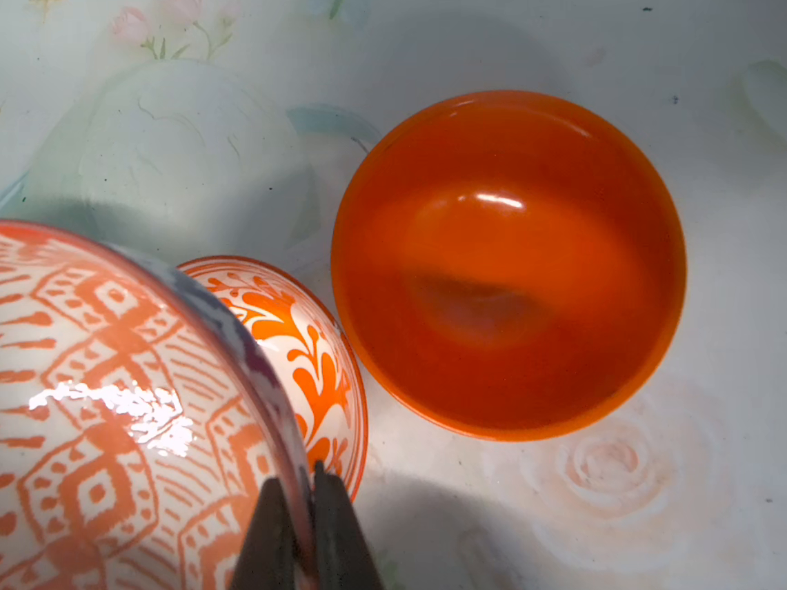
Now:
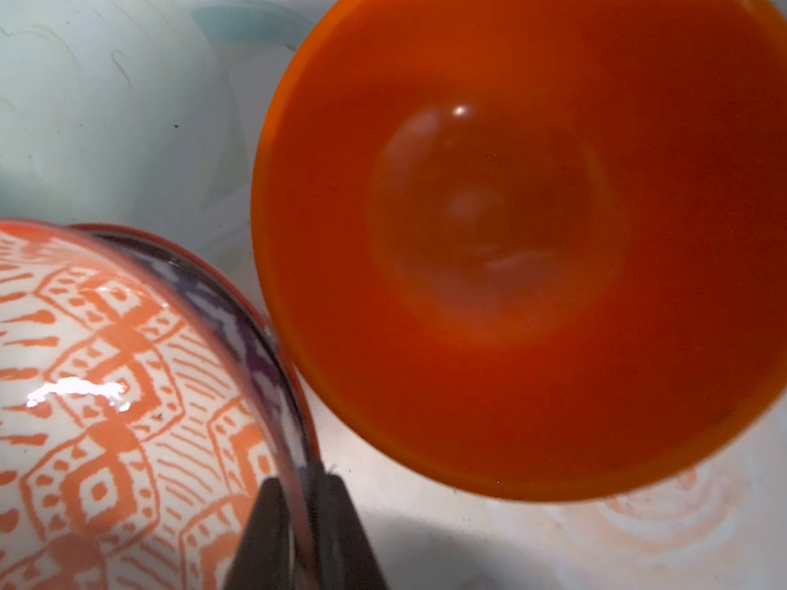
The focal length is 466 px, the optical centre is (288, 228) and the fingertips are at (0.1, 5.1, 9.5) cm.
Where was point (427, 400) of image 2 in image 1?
[437, 383]
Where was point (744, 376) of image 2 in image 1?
[627, 370]
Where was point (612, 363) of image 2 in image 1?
[560, 365]
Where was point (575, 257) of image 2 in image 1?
[539, 297]
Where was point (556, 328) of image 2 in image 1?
[524, 343]
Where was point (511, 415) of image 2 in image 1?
[490, 395]
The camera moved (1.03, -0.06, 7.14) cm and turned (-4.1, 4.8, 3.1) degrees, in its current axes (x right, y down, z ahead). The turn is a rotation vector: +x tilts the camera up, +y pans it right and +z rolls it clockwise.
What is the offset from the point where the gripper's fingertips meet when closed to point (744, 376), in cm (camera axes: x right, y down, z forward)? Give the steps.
Match in image 1: (627, 370)
Lens distortion: small
Corrected for the turn = (627, 370) rotated by (4.1, -4.8, -3.1) degrees = (571, 312)
Parallax in x = 571 - 744 = -173 px
Pixels from centre = 571 - 288 = 283 px
Depth = (focal length * move right - pixels from centre * move ahead) / parallax = (466 * 1.03 - 283 * 7.14) / (-173) = (479.98 - 2020.62) / (-173) = -1540.64 / (-173) = 8.9 cm
Right of the camera ~ 8.7 cm
Down from the camera ~ 2.6 cm
From the fingertips = (right, down, depth) - fingertips = (8.7, 2.6, 8.9) - (0.1, 5.1, 9.5) = (8.6, -2.5, -0.6) cm
Would closing now pinch that exact spot? no
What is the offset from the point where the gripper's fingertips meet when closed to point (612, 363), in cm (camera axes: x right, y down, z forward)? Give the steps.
Match in image 1: (560, 365)
Lens distortion: small
Corrected for the turn = (560, 365) rotated by (4.1, -4.8, -3.1) degrees = (512, 311)
Parallax in x = 512 - 612 = -100 px
Pixels from centre = 512 - 288 = 224 px
Depth = (focal length * move right - pixels from centre * move ahead) / parallax = (466 * 1.03 - 224 * 7.14) / (-100) = (479.98 - 1599.36) / (-100) = -1119.38 / (-100) = 11.2 cm
Right of the camera ~ 7.8 cm
Down from the camera ~ 3.0 cm
From the fingertips = (right, down, depth) - fingertips = (7.8, 3.0, 11.2) - (0.1, 5.1, 9.5) = (7.7, -2.1, 1.7) cm
Would closing now pinch that exact spot? no
